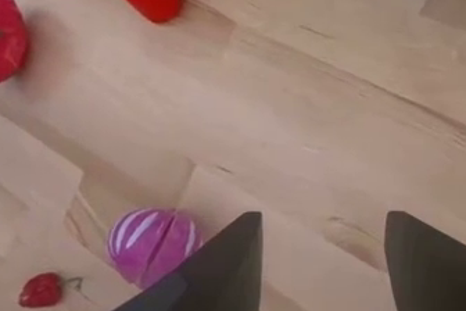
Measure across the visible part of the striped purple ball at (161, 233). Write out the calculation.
True size ≈ 4.8 cm
Endpoints: (115, 266), (187, 215)
Size in the image = √((187 − 115)² + (266 − 215)²) = 88 px
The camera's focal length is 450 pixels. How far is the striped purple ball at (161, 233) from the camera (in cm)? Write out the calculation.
Distance = focal length × true size ÷ size in the image = 450 × 4.8 ÷ 88 = 24.5 cm
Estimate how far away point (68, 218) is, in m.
0.320
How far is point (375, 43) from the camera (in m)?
0.259
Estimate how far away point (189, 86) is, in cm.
29.6
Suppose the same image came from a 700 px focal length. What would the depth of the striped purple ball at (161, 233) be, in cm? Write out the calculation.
Distance = focal length × true size ÷ size in the image = 700 × 4.8 ÷ 88 = 38.2 cm
